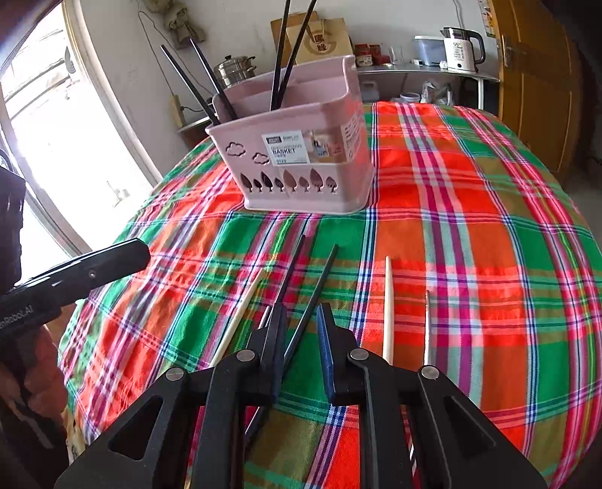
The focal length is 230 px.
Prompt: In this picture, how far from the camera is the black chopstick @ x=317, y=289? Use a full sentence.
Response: From the viewpoint of this photo, the black chopstick @ x=317, y=289 is 17 centimetres away.

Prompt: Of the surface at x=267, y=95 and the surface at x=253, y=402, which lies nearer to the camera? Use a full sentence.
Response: From the camera's viewpoint, the closer of the surface at x=267, y=95 and the surface at x=253, y=402 is the surface at x=253, y=402.

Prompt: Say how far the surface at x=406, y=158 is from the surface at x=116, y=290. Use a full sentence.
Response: The segment joining the surface at x=406, y=158 and the surface at x=116, y=290 has a length of 43 centimetres.

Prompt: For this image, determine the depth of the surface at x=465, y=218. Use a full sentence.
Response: The image puts the surface at x=465, y=218 at a depth of 17 centimetres.

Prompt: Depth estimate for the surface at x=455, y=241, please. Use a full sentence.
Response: From the lens, the surface at x=455, y=241 is about 16 centimetres away.

